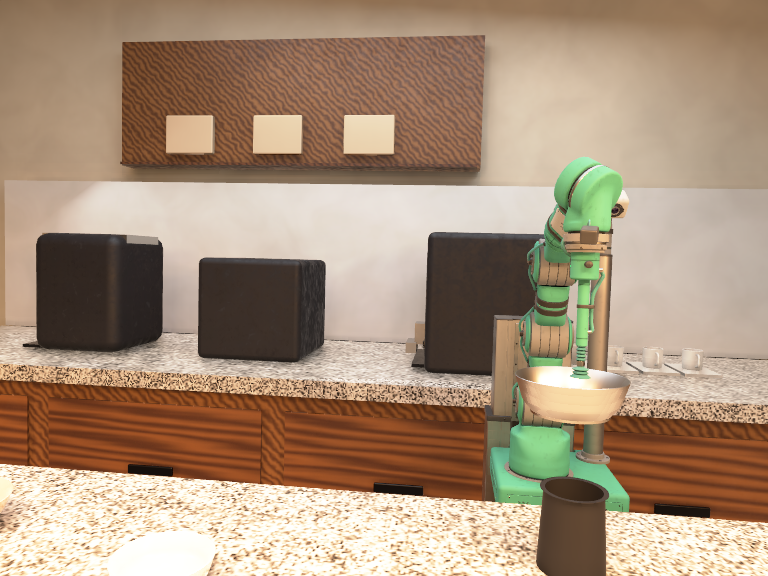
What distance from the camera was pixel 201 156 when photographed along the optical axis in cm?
347.6

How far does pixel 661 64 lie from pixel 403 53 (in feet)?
4.838

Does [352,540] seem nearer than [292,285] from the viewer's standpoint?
Yes

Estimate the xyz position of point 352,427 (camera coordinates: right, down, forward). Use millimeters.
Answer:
(-127, 563, 2301)

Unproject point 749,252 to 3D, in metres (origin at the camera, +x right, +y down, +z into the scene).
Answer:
(2.005, -0.195, 3.126)

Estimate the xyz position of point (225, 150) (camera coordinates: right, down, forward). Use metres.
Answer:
(-0.961, -0.834, 3.456)

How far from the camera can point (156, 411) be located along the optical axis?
2401mm

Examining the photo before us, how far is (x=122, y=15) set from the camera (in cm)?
362.8

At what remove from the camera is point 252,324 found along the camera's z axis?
2.651 metres

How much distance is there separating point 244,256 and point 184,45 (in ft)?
4.355

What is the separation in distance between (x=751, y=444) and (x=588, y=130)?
1.929 metres

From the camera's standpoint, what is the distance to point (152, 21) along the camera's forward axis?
3.606m

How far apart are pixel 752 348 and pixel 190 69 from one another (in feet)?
11.897

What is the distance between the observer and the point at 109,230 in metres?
3.571

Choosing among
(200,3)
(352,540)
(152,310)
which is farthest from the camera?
(200,3)

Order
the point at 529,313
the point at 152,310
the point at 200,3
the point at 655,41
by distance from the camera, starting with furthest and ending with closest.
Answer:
the point at 200,3
the point at 655,41
the point at 152,310
the point at 529,313

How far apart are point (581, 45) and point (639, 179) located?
84.6 cm

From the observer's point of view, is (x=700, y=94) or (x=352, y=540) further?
(x=700, y=94)

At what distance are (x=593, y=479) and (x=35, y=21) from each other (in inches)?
166.24

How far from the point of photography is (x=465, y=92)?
10.720 feet

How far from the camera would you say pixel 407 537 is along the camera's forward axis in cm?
102.4

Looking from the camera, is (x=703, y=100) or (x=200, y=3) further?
(x=200, y=3)

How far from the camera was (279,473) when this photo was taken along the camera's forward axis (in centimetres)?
236.1
